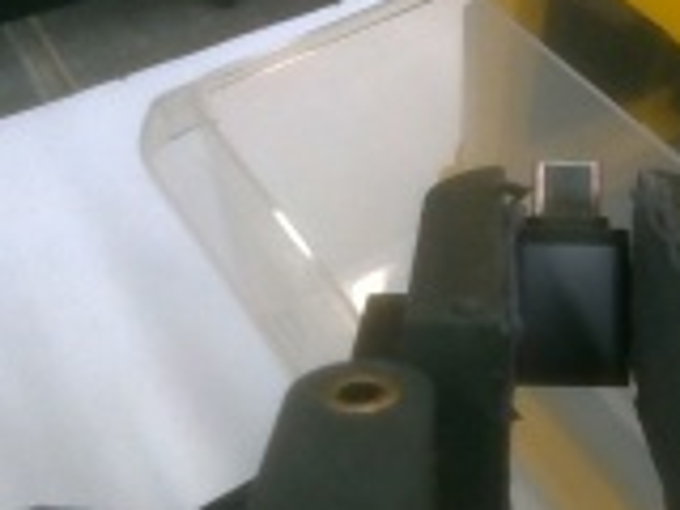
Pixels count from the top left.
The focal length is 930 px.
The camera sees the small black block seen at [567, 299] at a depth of four inches.
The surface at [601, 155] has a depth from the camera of seven inches.
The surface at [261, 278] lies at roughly six inches from the camera.
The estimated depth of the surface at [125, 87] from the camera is nineteen inches.
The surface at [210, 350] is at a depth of fifteen inches.
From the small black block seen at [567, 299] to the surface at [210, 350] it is eleven inches.
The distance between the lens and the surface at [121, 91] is nineteen inches.
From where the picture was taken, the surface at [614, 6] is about eight inches away.
